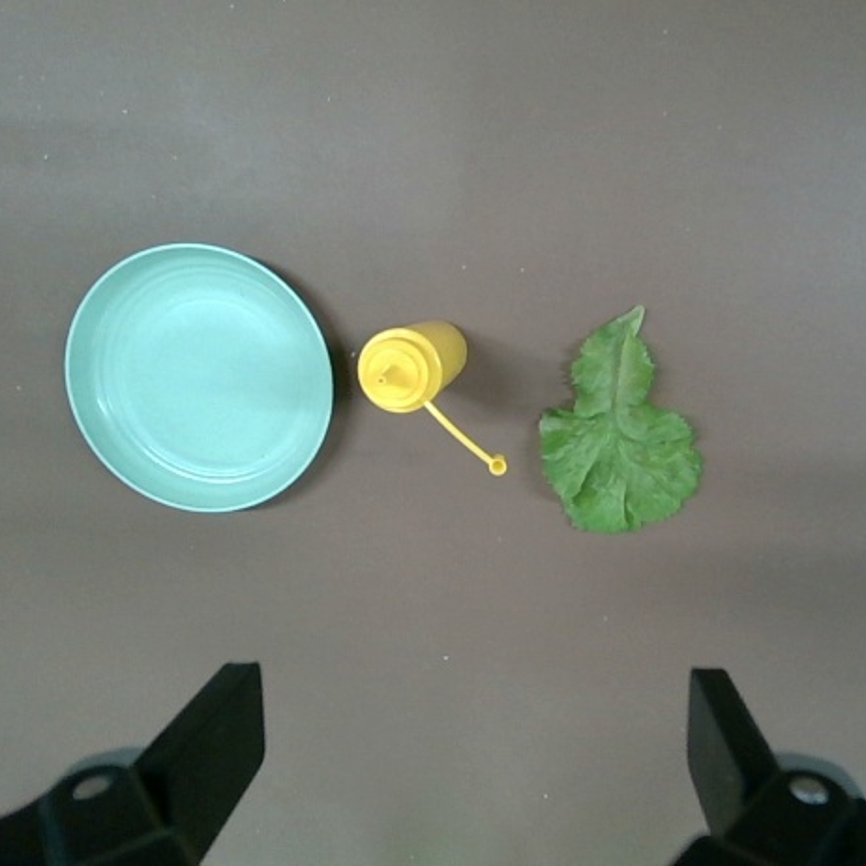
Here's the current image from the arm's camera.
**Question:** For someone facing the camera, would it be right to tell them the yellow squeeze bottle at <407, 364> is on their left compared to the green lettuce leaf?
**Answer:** no

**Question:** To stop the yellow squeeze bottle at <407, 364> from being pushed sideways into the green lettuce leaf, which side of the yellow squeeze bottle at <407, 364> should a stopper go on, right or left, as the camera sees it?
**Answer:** right

